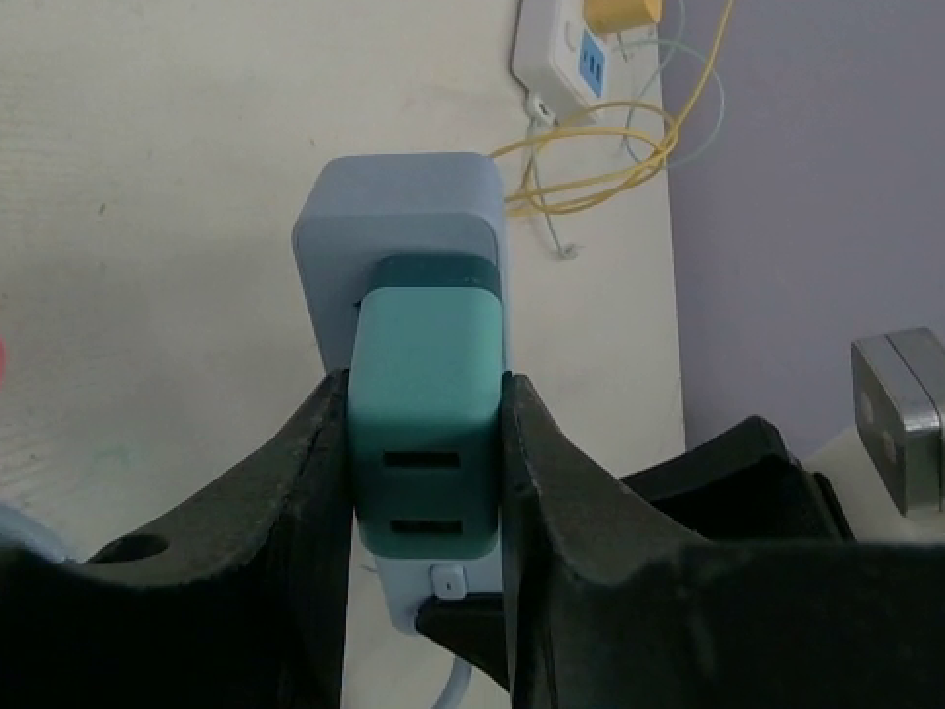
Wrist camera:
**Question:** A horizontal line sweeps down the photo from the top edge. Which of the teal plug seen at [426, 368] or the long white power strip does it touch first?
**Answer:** the long white power strip

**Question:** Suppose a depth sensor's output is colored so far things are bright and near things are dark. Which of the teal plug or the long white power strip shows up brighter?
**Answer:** the long white power strip

